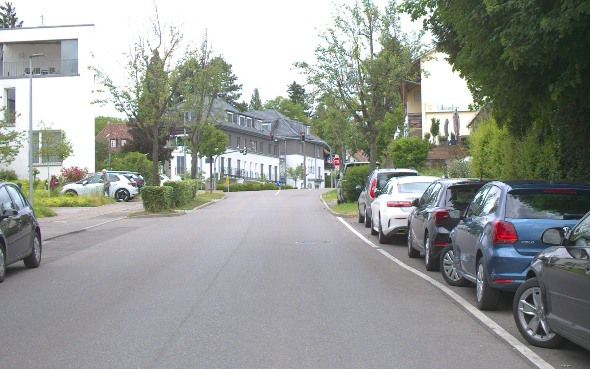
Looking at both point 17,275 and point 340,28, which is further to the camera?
point 340,28

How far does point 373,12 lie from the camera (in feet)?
130

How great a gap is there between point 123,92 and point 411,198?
19.6 metres

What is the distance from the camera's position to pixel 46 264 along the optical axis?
1775 centimetres

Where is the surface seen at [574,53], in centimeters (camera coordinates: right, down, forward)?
(429, -193, 1604)

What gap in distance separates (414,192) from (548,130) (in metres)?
3.29

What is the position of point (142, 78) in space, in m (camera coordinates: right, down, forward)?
(-5.50, -3.71, 38.39)

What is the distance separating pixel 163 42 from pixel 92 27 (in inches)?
1310

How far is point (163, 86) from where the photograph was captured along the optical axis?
1488 inches

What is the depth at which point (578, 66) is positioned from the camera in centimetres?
1804

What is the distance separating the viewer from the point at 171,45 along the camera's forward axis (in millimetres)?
39930

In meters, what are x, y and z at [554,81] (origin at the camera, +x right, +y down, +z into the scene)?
(4.46, -1.69, 17.96)

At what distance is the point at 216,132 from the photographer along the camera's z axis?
65951 millimetres

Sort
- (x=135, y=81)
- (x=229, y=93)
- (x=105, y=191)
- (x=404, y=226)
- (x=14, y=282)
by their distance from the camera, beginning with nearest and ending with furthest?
(x=14, y=282) → (x=404, y=226) → (x=135, y=81) → (x=105, y=191) → (x=229, y=93)

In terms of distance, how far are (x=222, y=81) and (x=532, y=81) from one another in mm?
36471

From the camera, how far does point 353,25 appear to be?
4023 centimetres

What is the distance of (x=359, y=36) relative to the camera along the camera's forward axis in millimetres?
40117

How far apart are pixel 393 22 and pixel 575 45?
22.8 meters

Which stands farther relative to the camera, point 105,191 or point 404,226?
point 105,191

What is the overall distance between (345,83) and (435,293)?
88.2 feet

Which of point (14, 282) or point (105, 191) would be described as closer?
point (14, 282)

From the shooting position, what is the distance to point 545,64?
15974 millimetres

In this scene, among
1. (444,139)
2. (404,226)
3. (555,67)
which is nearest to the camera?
(555,67)
